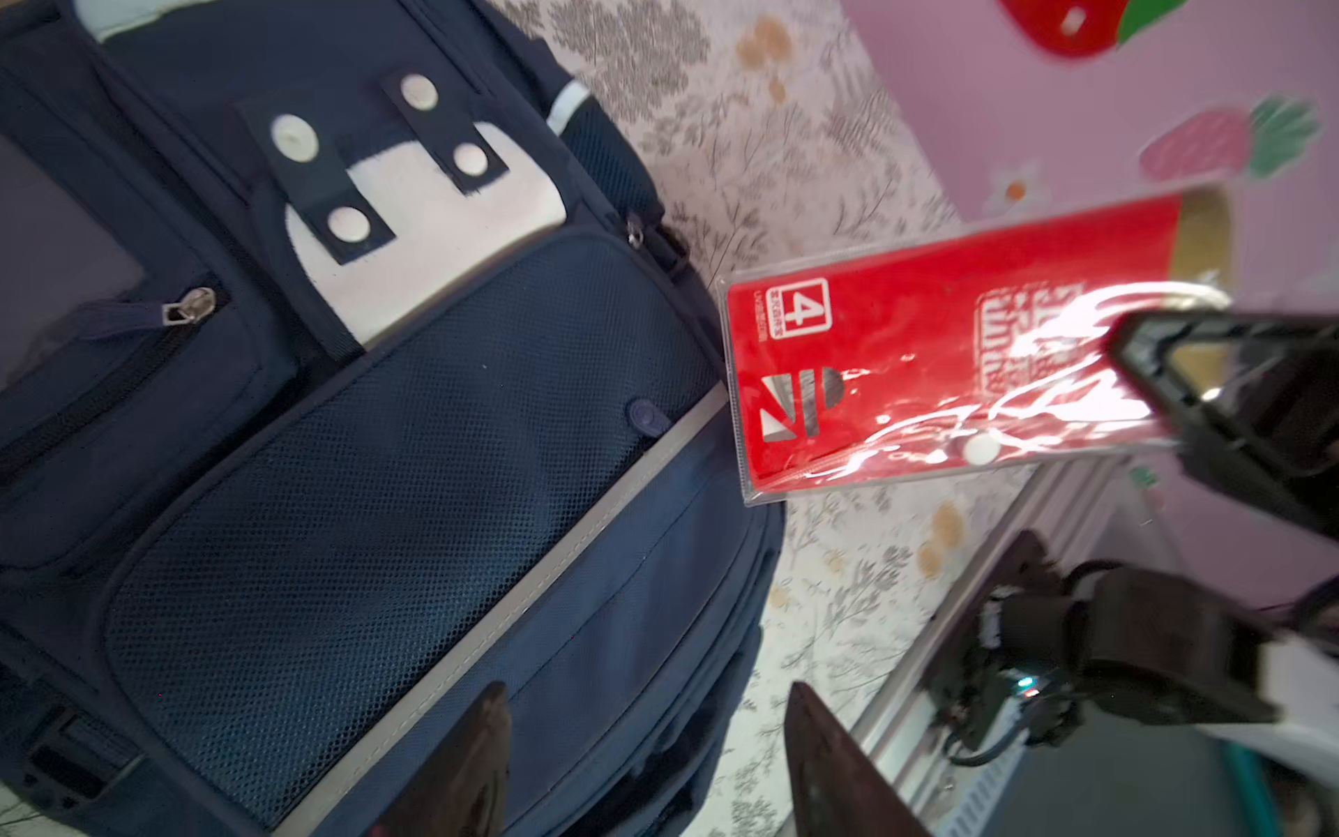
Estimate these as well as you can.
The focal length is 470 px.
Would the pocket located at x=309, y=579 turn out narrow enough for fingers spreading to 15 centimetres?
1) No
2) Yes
2
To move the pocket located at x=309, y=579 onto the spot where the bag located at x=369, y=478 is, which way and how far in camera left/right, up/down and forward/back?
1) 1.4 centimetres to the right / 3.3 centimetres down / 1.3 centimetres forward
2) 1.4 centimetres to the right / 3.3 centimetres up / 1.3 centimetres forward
2
